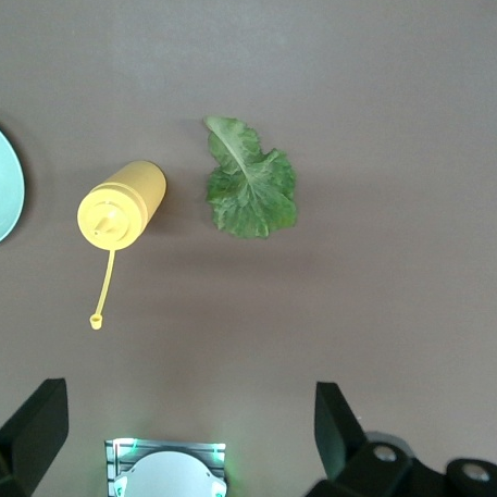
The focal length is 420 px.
Looking across the image horizontally, which side of the leaf are the gripper fingers on? -> Left.
Quick check: is the end effector to the left of the yellow bottle? Yes or no? -> No.
In which vertical direction, as seen in the image, should the gripper move to get closer to the leaf? -> Up.
